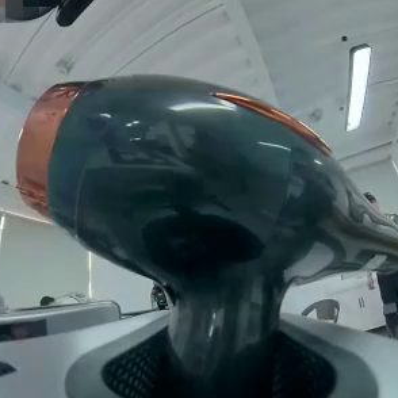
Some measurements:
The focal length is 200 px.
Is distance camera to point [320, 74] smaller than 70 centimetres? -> No
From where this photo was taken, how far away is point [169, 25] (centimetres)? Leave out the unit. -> 126.9
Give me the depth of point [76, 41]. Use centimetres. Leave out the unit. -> 124.7
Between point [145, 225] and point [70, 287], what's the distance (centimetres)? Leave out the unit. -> 432.7
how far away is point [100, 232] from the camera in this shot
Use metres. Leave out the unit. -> 0.069
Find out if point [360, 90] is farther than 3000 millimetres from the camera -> No
